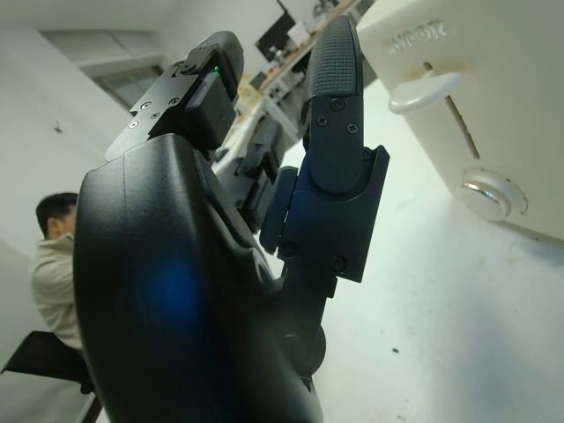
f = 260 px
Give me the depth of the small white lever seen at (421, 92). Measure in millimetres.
112 millimetres
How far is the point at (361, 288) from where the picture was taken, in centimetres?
22.3 centimetres
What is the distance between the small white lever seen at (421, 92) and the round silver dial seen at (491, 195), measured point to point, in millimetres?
69 millimetres
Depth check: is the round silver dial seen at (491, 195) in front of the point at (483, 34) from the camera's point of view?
no
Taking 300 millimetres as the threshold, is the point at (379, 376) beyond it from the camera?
no
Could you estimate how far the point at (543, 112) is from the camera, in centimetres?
9.3 centimetres
